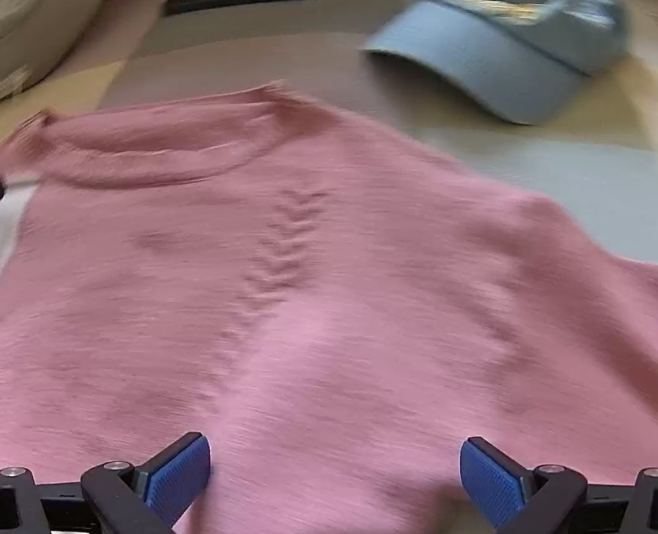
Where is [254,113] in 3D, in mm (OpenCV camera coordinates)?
(-47, -98, 290)

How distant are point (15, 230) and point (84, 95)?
0.14m

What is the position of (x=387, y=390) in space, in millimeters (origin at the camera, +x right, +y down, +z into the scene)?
(24, 49, 187)

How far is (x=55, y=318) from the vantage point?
0.22 meters

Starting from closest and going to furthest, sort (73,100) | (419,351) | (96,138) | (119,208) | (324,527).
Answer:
(324,527) → (419,351) → (119,208) → (96,138) → (73,100)

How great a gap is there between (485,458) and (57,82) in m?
0.45

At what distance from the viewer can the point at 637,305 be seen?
0.659 feet

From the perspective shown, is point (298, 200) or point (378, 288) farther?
point (298, 200)

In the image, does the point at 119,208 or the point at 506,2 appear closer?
the point at 119,208

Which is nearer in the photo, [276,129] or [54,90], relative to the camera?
[276,129]

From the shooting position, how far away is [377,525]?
15.6 centimetres

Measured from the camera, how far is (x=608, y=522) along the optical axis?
0.08 meters

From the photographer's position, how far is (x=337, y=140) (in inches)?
10.77

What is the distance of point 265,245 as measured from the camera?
0.24 m

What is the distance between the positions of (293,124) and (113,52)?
23.5 cm

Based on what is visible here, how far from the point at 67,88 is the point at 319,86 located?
9.08 inches

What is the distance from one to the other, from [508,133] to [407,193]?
94 millimetres

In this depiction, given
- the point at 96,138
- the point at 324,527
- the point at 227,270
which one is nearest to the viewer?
the point at 324,527

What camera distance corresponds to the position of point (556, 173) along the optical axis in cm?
26.3

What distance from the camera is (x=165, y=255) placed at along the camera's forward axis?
0.24 m

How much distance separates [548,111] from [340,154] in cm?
15.1

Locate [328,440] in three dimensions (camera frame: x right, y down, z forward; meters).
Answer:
(0.000, 0.068, 0.178)

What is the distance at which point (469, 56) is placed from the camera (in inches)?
11.23
